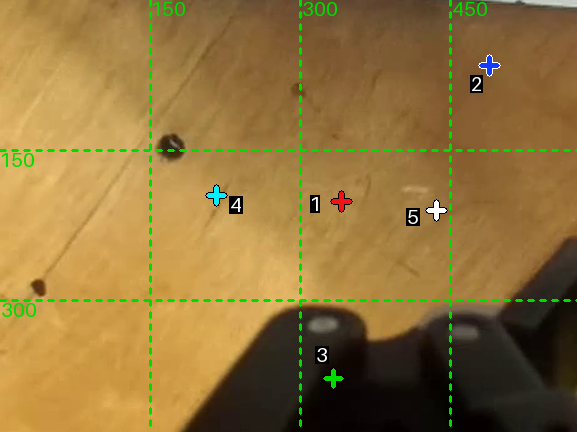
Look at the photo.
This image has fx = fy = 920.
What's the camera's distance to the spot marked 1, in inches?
13.7 inches.
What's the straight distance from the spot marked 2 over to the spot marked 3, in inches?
9.3 inches.
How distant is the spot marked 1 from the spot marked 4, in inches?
1.8 inches.
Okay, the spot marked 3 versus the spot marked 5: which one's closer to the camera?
The spot marked 3.
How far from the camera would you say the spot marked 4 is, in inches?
13.7 inches.
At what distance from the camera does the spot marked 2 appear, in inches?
12.9 inches.
